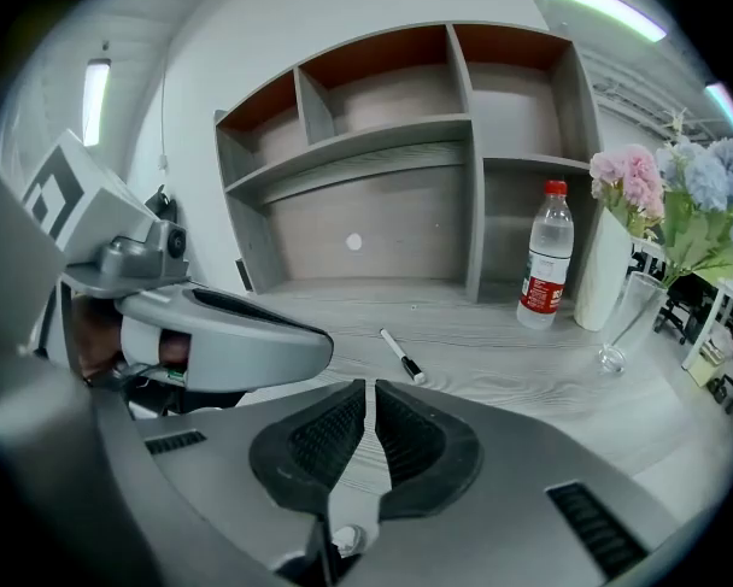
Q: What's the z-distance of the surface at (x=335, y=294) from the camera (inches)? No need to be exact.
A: It's about 18 inches away.
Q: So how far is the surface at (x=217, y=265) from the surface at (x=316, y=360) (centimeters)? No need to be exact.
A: Straight line: 114 centimeters.
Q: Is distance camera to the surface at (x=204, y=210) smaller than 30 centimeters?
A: no
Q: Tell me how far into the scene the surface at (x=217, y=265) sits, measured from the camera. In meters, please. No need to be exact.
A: Maybe 0.86 meters.
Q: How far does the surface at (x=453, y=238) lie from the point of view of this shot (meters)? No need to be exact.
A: Its depth is about 0.41 meters.
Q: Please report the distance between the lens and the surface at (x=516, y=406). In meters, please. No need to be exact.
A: Estimated at 0.14 meters.
